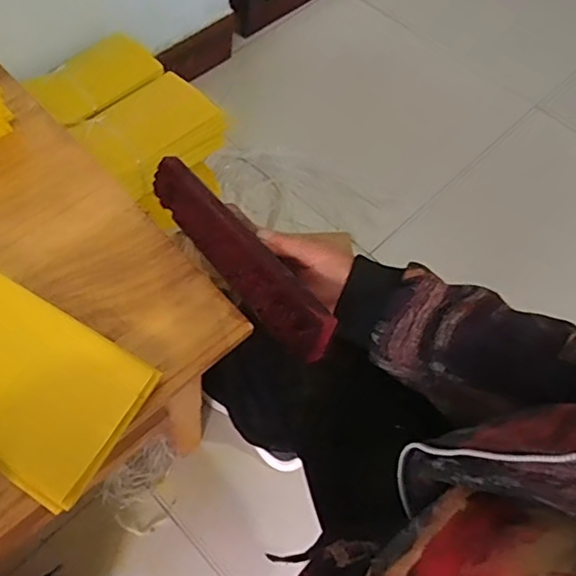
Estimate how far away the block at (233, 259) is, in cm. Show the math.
Edge pixels: (154, 176), (327, 349)
Actual size ~ 21.2 cm
Apparent size = sqrt((327 - 154)**2 + (349 - 176)**2) = 245 px
Focal length ~ 560 px
Distance = focal length * actual size / apparent size = 560 * 21.2 / 245 = 48.5 cm
